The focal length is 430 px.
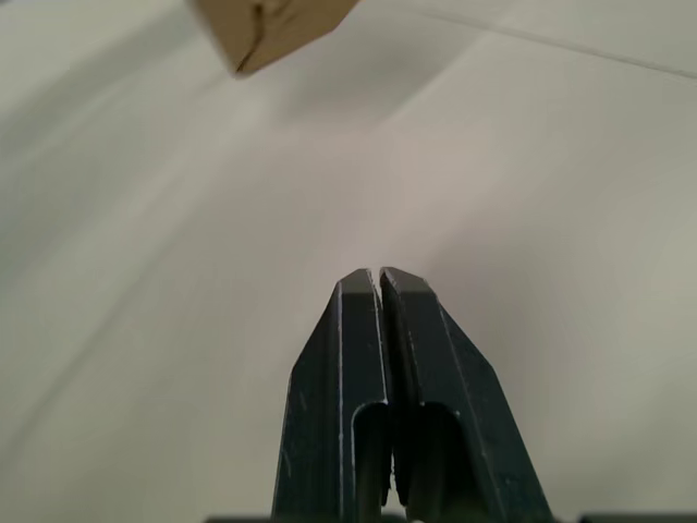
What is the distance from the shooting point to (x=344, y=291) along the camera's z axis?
0.079 m

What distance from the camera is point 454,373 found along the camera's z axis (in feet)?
0.209

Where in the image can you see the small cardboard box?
(267, 26)

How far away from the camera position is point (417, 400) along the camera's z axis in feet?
0.199

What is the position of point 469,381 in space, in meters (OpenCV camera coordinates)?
(0.018, 0.018, 0.063)

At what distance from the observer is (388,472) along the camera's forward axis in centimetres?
6.4

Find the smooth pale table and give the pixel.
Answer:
(523,163)

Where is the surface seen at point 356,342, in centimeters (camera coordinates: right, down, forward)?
(0.1, 1.3, 6.8)

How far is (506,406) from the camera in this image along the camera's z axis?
6.1cm

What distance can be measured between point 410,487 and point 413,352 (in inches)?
0.83

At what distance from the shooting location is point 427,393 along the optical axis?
60 millimetres

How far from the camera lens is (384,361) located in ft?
0.215

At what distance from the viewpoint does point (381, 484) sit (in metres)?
0.062
